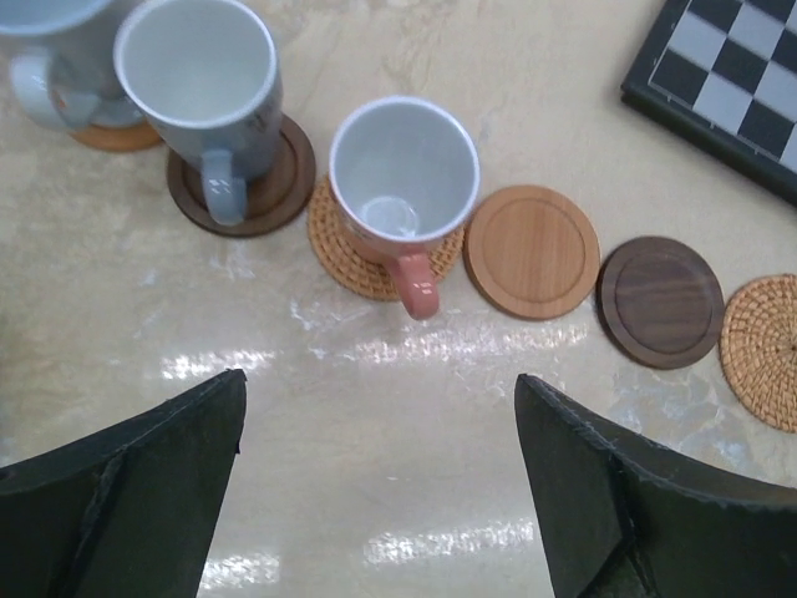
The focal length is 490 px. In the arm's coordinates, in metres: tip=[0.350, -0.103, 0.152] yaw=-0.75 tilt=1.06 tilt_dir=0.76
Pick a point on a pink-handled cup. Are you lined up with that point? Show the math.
Pink-handled cup: pixel (402, 175)
Going straight down, the gripper lands at: (365, 396)
Gap right in the image ≈ 0.018 m
Gap up in the image ≈ 0.119 m
Image right, in the arm's axes = (cos(yaw), sin(yaw)) = (cos(-0.75), sin(-0.75)) = (0.732, -0.682)
Image up, in the arm's axes = (-sin(yaw), cos(yaw)) = (0.682, 0.732)
Move = gap right · image right + gap up · image up = 0.018 · (0.732, -0.682) + 0.119 · (0.682, 0.732) = (0.094, 0.075) m
Goal = tip + move = (0.350, -0.103) + (0.094, 0.075) = (0.444, -0.028) m
Distance to move = √(0.094² + 0.075²) = 0.120 m
Lined up (within 0.02 m)? 0.120 ≥ 0.02, so no
